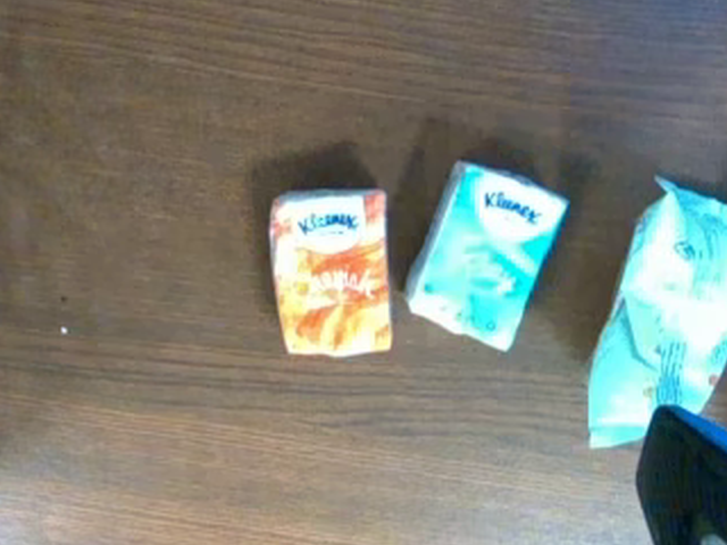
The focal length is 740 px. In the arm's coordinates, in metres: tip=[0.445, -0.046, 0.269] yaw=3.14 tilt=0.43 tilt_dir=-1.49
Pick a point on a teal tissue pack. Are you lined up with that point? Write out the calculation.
Teal tissue pack: pixel (498, 216)
Going straight down, the gripper lands at: (301, 252)
Error right in the image ≈ 0.091 m
Error up in the image ≈ 0.017 m
Image right, in the arm's axes = (cos(yaw), sin(yaw)) = (cos(3.14), sin(3.14)) = (-1.000, 0.002)
Image up, in the arm's axes = (-sin(yaw), cos(yaw)) = (-0.002, -1.000)
Move = error right × image right + error up × image up = 0.091 × (-1.000, 0.002) + 0.017 × (-0.002, -1.000) = (-0.091, -0.017) m
Target = tip + move = (0.445, -0.046) + (-0.091, -0.017) = (0.354, -0.063) m
Distance to move = √((-0.091)² + (-0.017)²) = 0.093 m
Lined up (within 0.02 m)? 0.093 ≥ 0.02, so no
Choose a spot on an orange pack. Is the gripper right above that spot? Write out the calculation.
Orange pack: pixel (328, 223)
Going straight down, the gripper lands at: (301, 252)
Error right in the image ≈ 0.013 m
Error up in the image ≈ 0.013 m
Image right, in the arm's axes = (cos(yaw), sin(yaw)) = (cos(3.14), sin(3.14)) = (-1.000, 0.002)
Image up, in the arm's axes = (-sin(yaw), cos(yaw)) = (-0.002, -1.000)
Move = error right × image right + error up × image up = 0.013 × (-1.000, 0.002) + 0.013 × (-0.002, -1.000) = (-0.013, -0.013) m
Target = tip + move = (0.445, -0.046) + (-0.013, -0.013) = (0.432, -0.059) m
Distance to move = √((-0.013)² + (-0.013)²) = 0.018 m
Lined up (within 0.02 m)? 0.018 < 0.02, so yes
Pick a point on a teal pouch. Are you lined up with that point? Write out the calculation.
Teal pouch: pixel (671, 330)
Going straight down, the gripper lands at: (301, 252)
Error right in the image ≈ 0.165 m
Error up in the image ≈ -0.032 m
Image right, in the arm's axes = (cos(yaw), sin(yaw)) = (cos(3.14), sin(3.14)) = (-1.000, 0.002)
Image up, in the arm's axes = (-sin(yaw), cos(yaw)) = (-0.002, -1.000)
Move = error right × image right + error up × image up = 0.165 × (-1.000, 0.002) + (-0.032) × (-0.002, -1.000) = (-0.165, 0.032) m
Target = tip + move = (0.445, -0.046) + (-0.165, 0.032) = (0.280, -0.014) m
Distance to move = √((-0.165)² + 0.032²) = 0.168 m
Lined up (within 0.02 m)? 0.168 ≥ 0.02, so no
